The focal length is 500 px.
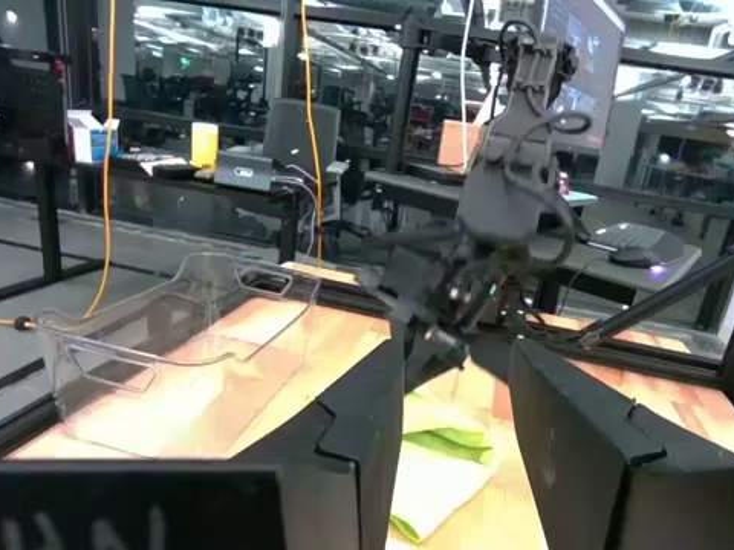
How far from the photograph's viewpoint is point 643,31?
10.248 ft

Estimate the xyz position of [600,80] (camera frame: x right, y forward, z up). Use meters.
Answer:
(0.634, 1.288, 0.530)

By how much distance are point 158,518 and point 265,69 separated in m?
4.004

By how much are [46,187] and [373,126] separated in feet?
6.735

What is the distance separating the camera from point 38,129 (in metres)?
2.337

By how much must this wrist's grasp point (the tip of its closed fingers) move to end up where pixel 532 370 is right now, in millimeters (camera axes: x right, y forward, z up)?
(9, -22, 3)

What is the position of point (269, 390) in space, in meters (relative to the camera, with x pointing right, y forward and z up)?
(-0.100, 0.527, -0.121)

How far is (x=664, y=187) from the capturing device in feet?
10.802

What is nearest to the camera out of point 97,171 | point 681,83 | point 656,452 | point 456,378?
point 656,452

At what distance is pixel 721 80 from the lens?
3.053 metres

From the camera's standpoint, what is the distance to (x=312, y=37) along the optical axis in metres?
3.577

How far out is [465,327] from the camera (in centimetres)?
41.6

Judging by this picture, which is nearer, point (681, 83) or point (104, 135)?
point (104, 135)

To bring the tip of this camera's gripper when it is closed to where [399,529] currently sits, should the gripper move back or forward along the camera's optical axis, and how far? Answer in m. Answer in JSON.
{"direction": "forward", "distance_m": 0.277}

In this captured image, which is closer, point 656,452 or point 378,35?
point 656,452

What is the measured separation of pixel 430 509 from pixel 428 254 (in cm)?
21.2

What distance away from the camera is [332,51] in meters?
3.567

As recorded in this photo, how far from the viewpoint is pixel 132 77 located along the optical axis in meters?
3.886

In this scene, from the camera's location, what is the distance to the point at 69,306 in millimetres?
2862

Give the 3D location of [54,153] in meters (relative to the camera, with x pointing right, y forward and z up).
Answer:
(-1.399, 2.363, 0.547)

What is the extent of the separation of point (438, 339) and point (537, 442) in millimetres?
333

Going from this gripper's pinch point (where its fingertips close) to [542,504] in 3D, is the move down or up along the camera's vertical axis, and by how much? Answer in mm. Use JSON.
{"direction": "down", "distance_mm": 20}

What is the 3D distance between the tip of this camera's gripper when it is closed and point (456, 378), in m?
0.537

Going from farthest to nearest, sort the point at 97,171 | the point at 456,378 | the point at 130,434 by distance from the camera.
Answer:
the point at 97,171, the point at 456,378, the point at 130,434

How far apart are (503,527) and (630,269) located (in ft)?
2.604

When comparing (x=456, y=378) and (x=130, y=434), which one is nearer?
(x=130, y=434)

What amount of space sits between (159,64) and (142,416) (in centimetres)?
402.7
